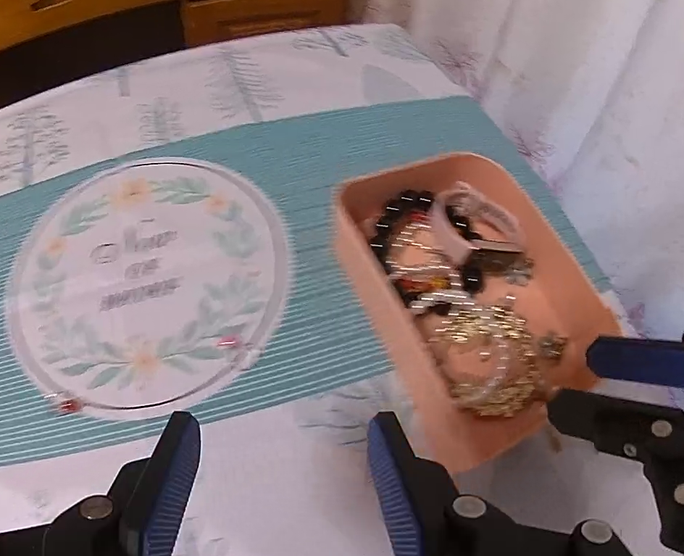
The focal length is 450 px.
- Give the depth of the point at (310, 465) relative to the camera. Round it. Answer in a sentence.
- In camera coordinates, the point at (310, 465) has a depth of 22 cm.
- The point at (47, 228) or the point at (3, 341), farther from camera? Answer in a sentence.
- Between the point at (3, 341) and the point at (47, 228), the one that lies farther from the camera is the point at (47, 228).
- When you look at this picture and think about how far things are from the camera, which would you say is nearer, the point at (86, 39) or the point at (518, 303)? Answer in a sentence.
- Out of the point at (86, 39) and the point at (518, 303), closest to the camera is the point at (518, 303).
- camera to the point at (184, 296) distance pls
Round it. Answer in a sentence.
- The point at (184, 296) lies at roughly 27 cm from the camera.
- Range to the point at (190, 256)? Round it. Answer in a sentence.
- The depth of the point at (190, 256) is 28 cm.
